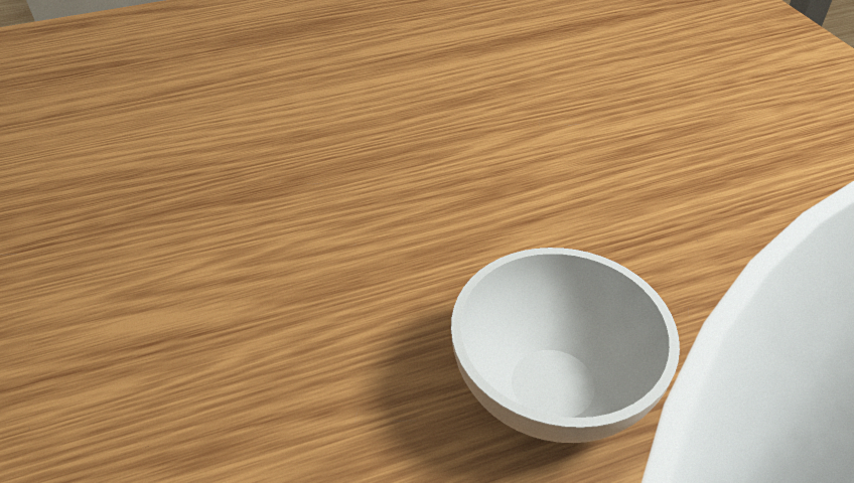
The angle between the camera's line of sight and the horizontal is 45°.
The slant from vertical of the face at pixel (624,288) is 8°.
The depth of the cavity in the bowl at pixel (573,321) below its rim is 3.7 cm.
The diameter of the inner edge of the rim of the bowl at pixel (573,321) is 7.7 cm.
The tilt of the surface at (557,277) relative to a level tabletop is 71°.
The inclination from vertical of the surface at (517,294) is 28°.
